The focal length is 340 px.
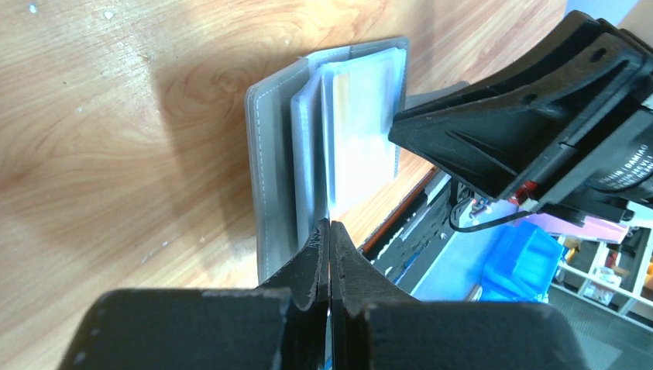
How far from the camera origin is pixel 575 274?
155.84 inches

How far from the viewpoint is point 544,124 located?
0.177m

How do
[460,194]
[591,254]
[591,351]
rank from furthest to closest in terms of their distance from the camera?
[591,254] → [591,351] → [460,194]

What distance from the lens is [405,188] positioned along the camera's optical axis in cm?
29.9

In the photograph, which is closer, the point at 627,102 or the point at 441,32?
the point at 627,102

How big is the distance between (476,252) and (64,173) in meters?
0.620

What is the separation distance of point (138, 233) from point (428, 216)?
0.298m

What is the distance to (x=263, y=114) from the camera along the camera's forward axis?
130 millimetres

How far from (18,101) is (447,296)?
579mm

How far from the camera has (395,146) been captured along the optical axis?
237 millimetres

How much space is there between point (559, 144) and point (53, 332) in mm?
242

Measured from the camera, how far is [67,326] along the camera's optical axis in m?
0.127

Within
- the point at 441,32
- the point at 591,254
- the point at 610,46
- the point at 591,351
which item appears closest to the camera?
the point at 610,46

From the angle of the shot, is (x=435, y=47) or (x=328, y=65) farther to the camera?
(x=435, y=47)

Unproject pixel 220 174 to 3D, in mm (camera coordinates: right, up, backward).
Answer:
(-49, 5, -154)

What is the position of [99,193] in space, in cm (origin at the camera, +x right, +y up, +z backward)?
(-8.1, -0.3, -12.0)

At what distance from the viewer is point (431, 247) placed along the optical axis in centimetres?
39.6

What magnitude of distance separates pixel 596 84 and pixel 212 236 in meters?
0.196

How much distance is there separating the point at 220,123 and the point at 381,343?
0.432 ft

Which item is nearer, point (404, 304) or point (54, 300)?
point (404, 304)

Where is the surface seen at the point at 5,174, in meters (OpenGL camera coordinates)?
(-0.095, 0.003, -0.100)

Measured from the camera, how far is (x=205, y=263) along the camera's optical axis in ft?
0.542

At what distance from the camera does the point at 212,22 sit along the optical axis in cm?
12.9
